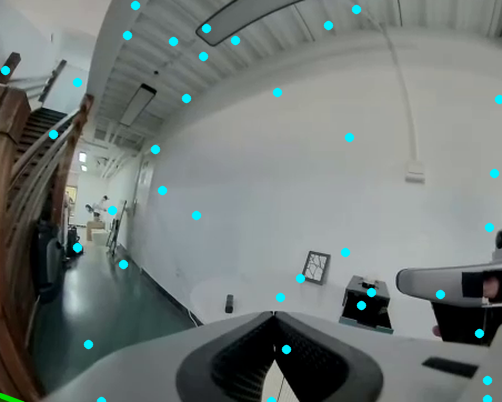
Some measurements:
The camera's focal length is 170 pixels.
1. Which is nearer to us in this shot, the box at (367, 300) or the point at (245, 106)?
the box at (367, 300)
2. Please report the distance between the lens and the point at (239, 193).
121cm
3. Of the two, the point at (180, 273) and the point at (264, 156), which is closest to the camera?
the point at (264, 156)
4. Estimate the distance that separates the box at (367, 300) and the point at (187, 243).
152cm
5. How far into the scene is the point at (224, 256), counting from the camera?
118cm
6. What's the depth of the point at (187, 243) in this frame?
154cm
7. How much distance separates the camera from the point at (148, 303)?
159cm
